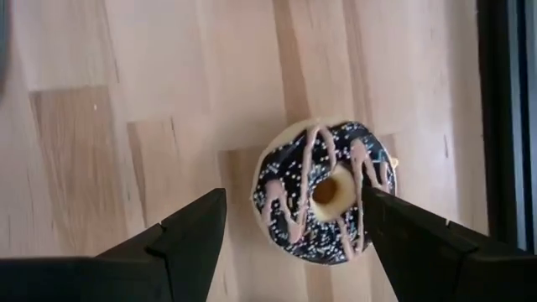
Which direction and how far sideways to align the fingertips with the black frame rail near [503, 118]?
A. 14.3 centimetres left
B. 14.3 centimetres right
B
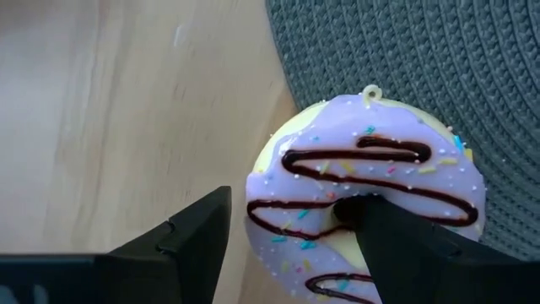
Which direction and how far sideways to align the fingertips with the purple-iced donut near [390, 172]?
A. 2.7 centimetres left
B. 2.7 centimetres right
B
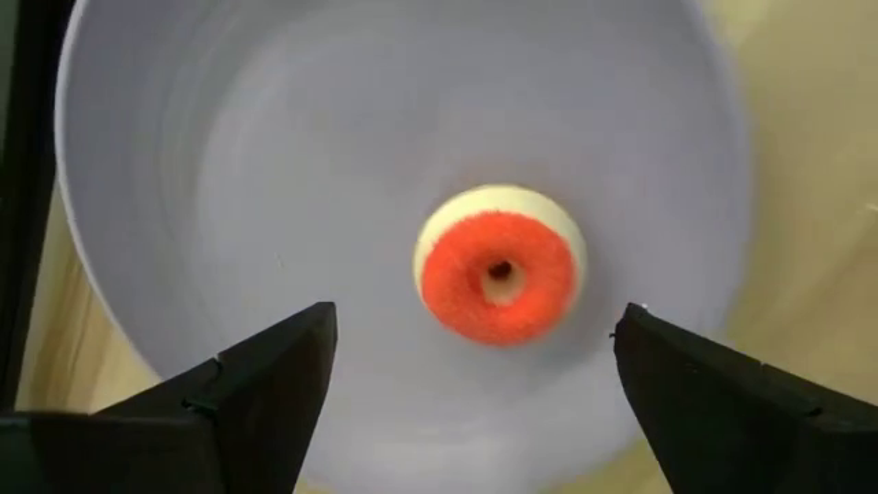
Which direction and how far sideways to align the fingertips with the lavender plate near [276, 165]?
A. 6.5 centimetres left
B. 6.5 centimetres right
A
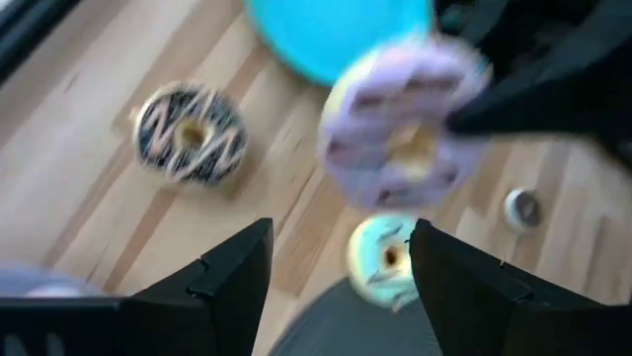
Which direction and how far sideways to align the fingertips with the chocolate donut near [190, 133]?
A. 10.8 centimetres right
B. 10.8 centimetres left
B
